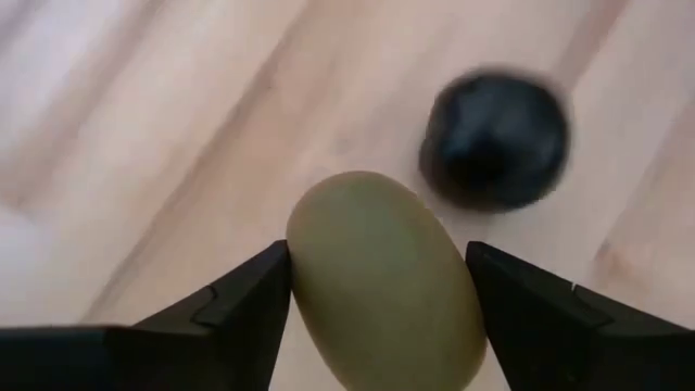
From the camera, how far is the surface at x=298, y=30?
Around 0.182 m.
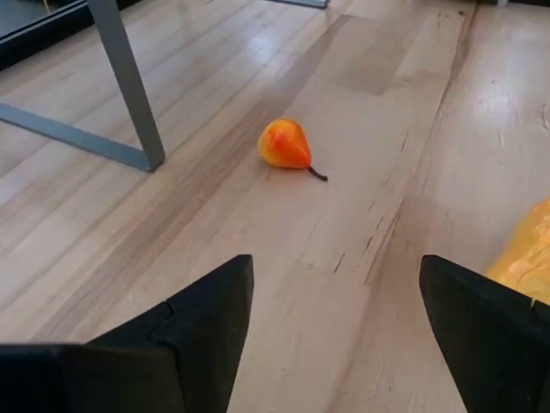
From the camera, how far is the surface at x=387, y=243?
Around 0.206 m.
